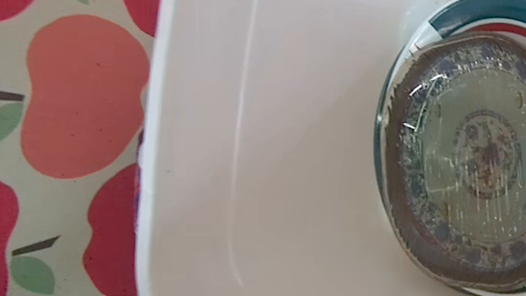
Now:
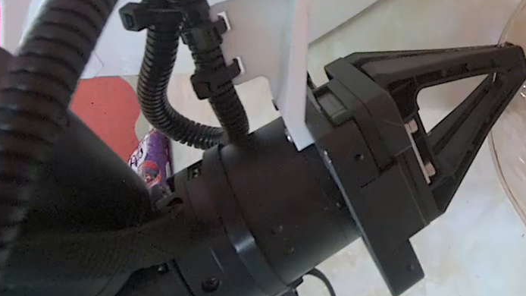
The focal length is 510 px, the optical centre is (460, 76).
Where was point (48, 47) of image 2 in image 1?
moved
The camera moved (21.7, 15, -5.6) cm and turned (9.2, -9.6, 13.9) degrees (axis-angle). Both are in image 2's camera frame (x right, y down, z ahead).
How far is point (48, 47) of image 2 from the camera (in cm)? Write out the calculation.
In image 1: it moved, so can't triangulate
Depth by eye ≈ 8.5 cm
